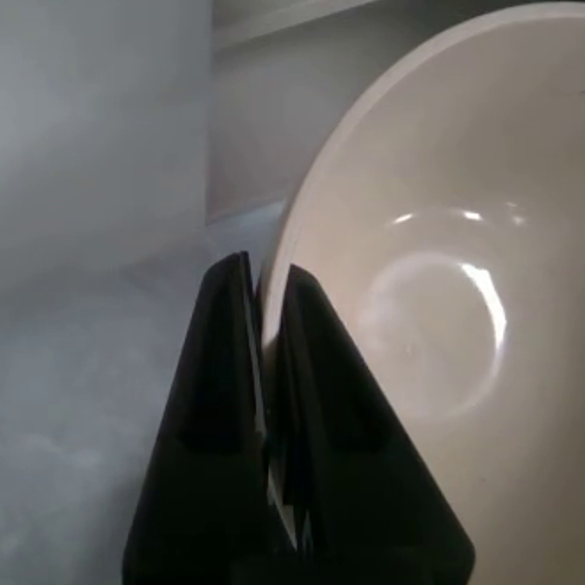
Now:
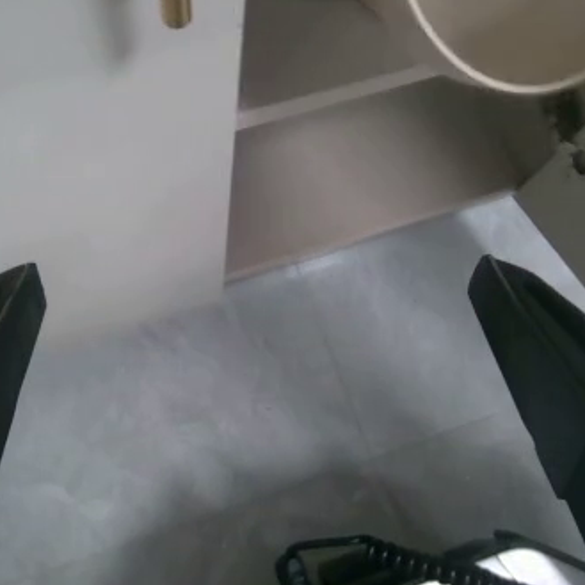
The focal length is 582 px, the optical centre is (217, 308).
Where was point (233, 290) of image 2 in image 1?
[215, 229]
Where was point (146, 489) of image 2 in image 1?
[134, 437]
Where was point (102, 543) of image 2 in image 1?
[91, 491]
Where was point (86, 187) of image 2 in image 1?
[42, 127]
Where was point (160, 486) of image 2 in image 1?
[148, 433]
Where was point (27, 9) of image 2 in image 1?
out of view
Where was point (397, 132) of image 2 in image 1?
[388, 57]
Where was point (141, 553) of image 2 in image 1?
[131, 500]
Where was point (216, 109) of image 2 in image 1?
[185, 31]
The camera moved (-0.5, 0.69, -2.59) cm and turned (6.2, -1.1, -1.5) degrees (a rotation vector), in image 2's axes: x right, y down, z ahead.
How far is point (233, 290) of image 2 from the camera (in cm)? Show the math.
In image 1: (215, 229)
Lens distortion: small
With the camera's turn undone = (215, 229) rotated by (-6.2, 1.1, 1.5) degrees = (227, 293)
Shift in x = 227 - 233 = -6 px, too small to triangulate
Depth by eye ~ 71.9 cm
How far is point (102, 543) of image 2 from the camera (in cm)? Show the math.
In image 1: (91, 491)
Lens distortion: small
With the camera's turn undone = (91, 491) rotated by (-6.2, 1.1, 1.5) degrees = (92, 559)
Shift in y = 559 - 543 = 16 px
Pixels from centre = 559 - 308 = 251 px
Depth = (focal length * move down - pixels from centre * move ahead) / shift = (582 * 0.69 - 251 * (-2.59)) / 16 = (401.58 - (-650.09)) / 16 = 1051.67 / 16 = 65.7 cm
